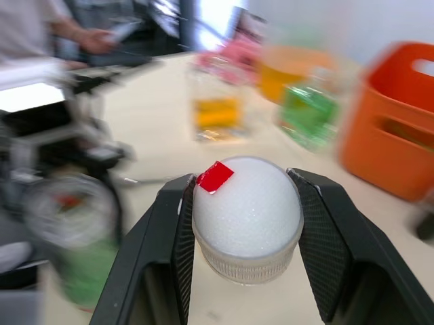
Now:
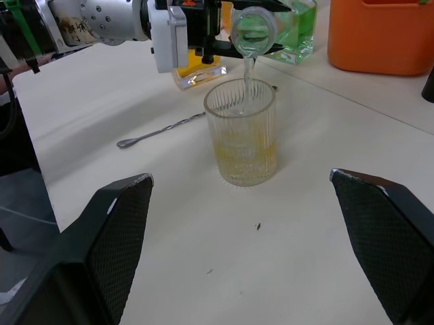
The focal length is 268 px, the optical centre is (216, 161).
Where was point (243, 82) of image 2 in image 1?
hidden
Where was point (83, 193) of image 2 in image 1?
hidden
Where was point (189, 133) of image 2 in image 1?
hidden
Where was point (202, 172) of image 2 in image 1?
hidden
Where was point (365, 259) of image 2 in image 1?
on the gripper
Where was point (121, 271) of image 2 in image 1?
on the gripper
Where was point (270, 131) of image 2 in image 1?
hidden
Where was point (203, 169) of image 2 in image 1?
hidden
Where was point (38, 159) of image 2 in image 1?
hidden
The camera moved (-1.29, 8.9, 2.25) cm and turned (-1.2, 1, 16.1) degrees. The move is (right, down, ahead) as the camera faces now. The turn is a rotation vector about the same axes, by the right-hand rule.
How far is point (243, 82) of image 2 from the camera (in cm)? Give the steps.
Match in image 1: hidden, so can't triangulate
Depth ≈ 27.1 cm
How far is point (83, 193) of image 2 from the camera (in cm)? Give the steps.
Match in image 1: hidden, so can't triangulate
Depth ≈ 32.0 cm
